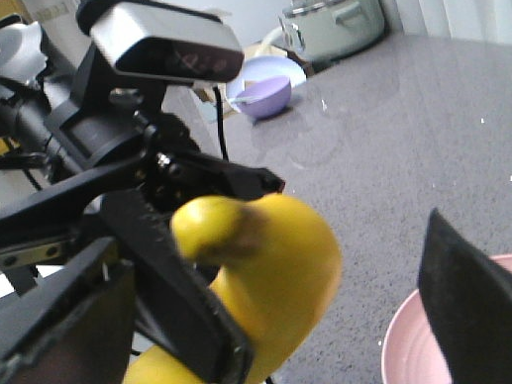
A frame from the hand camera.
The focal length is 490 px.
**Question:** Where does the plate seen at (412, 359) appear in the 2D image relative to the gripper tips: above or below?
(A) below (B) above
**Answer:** A

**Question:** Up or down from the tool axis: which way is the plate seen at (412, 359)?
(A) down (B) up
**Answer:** A

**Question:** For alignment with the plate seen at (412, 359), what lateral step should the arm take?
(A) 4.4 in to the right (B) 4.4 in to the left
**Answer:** A

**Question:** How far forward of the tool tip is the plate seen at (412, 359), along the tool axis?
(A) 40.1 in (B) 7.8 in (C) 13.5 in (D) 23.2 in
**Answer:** B

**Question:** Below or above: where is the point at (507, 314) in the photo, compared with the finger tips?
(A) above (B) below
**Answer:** B

